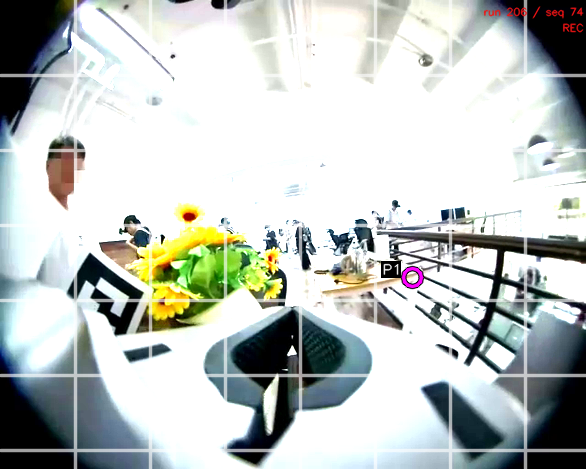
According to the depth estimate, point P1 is 3 ft from the camera.
